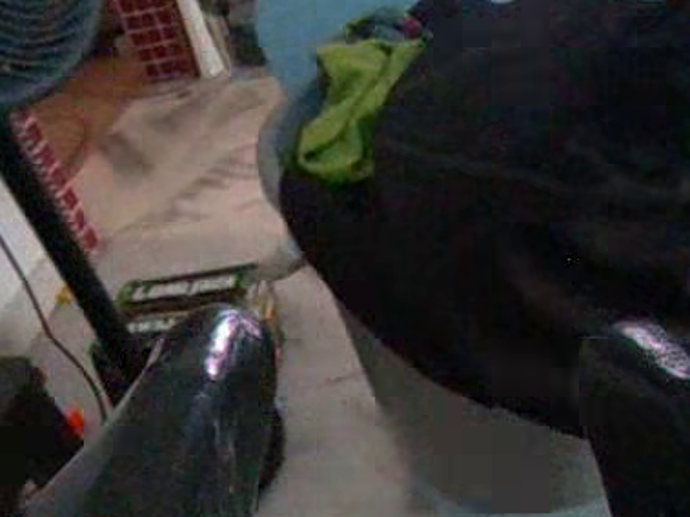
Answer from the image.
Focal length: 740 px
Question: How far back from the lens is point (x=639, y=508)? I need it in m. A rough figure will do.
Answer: 0.08 m.

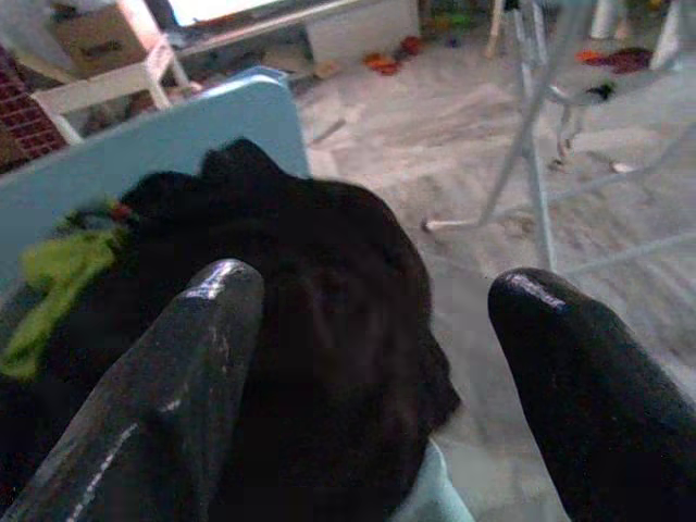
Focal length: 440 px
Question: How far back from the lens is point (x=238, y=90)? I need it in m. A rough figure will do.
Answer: 0.46 m.

